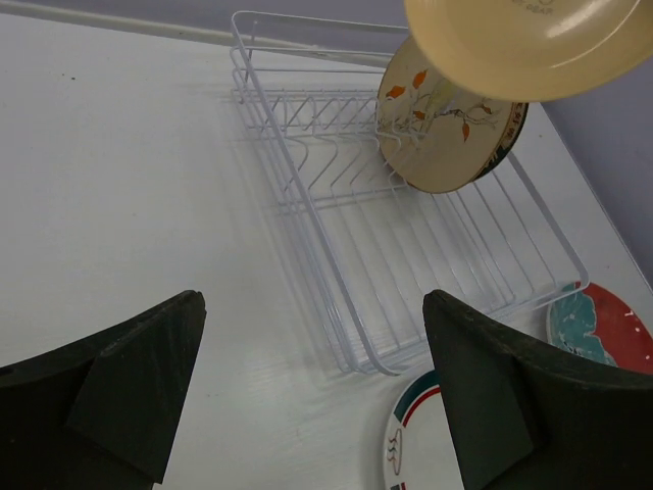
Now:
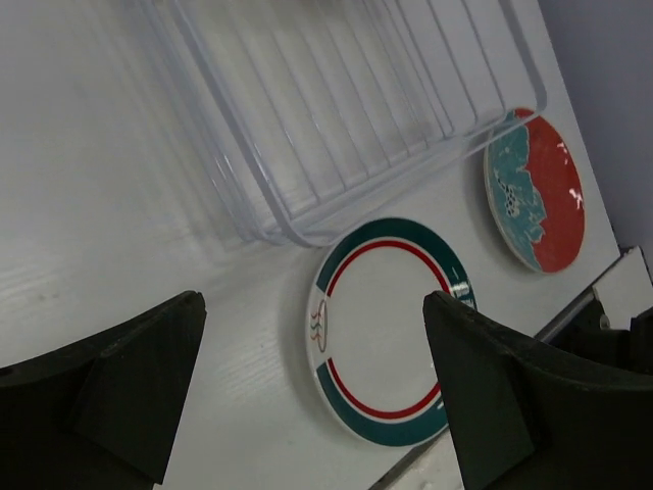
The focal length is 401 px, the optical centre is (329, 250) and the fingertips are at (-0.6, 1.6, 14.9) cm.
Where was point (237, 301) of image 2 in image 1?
[331, 420]
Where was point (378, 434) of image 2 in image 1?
out of view
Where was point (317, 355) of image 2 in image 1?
[391, 476]
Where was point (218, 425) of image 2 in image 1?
out of view
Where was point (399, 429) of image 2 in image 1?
out of view
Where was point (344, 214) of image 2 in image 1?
[418, 356]
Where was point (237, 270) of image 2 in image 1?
[333, 394]
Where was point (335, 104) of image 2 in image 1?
[414, 278]
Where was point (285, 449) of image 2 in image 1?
out of view
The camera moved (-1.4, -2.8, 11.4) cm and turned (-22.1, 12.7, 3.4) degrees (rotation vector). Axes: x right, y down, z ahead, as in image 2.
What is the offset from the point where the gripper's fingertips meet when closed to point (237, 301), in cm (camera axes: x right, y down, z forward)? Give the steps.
In image 1: (331, 420)
Lens distortion: small
With the camera's turn undone = (331, 420) rotated by (22.1, -12.7, -3.4) degrees = (248, 260)
Shift in y = 260 - 301 = -41 px
Pixels from centre = 260 - 250 = 10 px
Depth = (focal length * move down - pixels from centre * move ahead) / shift = (401 * (-2.8) - 10 * 11.4) / (-41) = (-1122.8 - 114) / (-41) = -1236.8 / (-41) = 30.2 cm
Right of the camera = (x - centre x) * depth / focal length = (237 - 329) * 30.2 / 401 = -6.9 cm
Down from the camera = (y - centre y) * depth / focal length = (301 - 250) * 30.2 / 401 = 3.8 cm
Offset = (right, down, depth) - fingertips = (-6.9, 3.8, 30.2) - (-0.6, 1.6, 14.9) = (-6.3, 2.2, 15.3) cm
Between the fingers? no
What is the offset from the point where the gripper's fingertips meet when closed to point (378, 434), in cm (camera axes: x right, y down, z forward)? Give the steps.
In image 1: out of view, so can't triangulate
Estimated depth: about 32.6 cm
Right of the camera = (x - centre x) * depth / focal length = (378 - 329) * 32.6 / 401 = 4.0 cm
Down from the camera = (y - centre y) * depth / focal length = (434 - 250) * 32.6 / 401 = 15.0 cm
Offset = (right, down, depth) - fingertips = (4.0, 15.0, 32.6) - (-0.6, 1.6, 14.9) = (4.6, 13.4, 17.7) cm
Between the fingers? no
